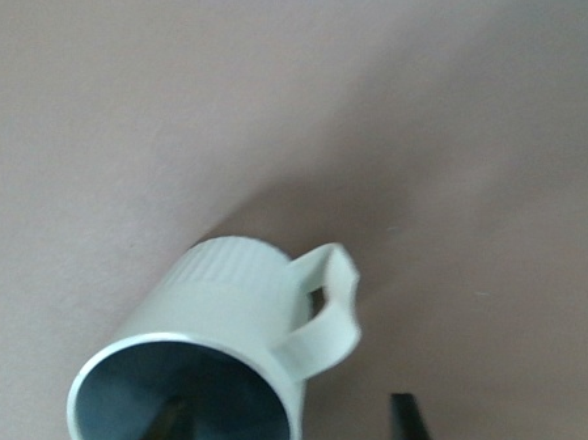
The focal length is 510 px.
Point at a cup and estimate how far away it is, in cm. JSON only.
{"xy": [225, 335], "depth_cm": 15.9}
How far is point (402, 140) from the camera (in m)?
0.24
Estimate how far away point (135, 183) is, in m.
0.25
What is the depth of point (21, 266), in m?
0.27
